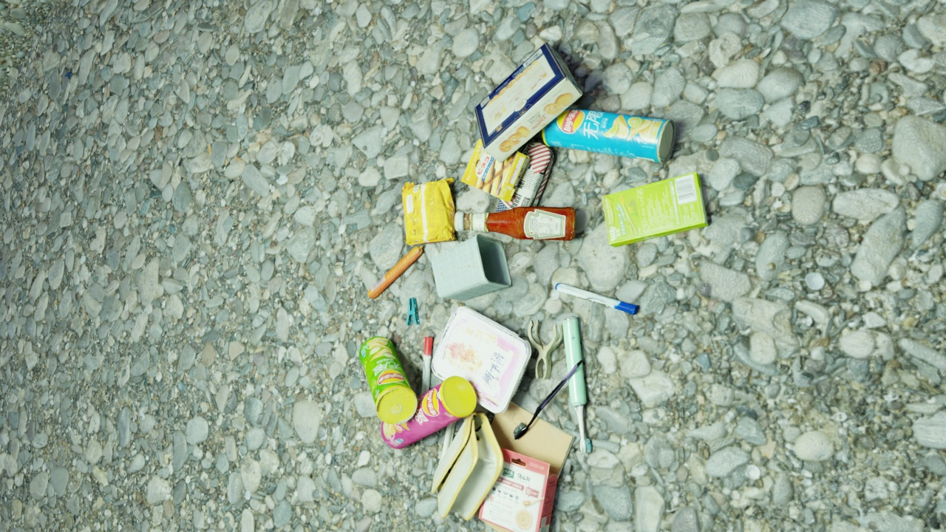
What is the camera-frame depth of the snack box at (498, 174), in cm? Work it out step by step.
Edges: (470, 157), (520, 179)
True size parallel to the image plane: about 9.8 cm
Size in the image = sqrt((520 - 470)^2 + (179 - 157)^2) = 55 px
Focal length: about 680 px
Distance = focal length * true size / size in the image = 680 * 9.8 / 55 = 121.2 cm
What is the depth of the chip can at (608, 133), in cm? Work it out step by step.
Edges: (546, 126), (673, 145)
True size parallel to the image plane: about 21.2 cm
Size in the image = sqrt((673 - 546)^2 + (145 - 126)^2) = 128 px
Distance = focal length * true size / size in the image = 680 * 21.2 / 128 = 112.6 cm
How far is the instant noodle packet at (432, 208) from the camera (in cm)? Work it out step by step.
Edges: (429, 181), (429, 243)
True size parallel to the image plane: about 11.9 cm
Size in the image = 243 - 181 = 62 px
Distance = focal length * true size / size in the image = 680 * 11.9 / 62 = 130.5 cm
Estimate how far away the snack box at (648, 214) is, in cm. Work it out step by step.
Edges: (604, 220), (703, 198)
True size parallel to the image plane: about 16.1 cm
Size in the image = sqrt((703 - 604)^2 + (220 - 198)^2) = 101 px
Distance = focal length * true size / size in the image = 680 * 16.1 / 101 = 108.4 cm
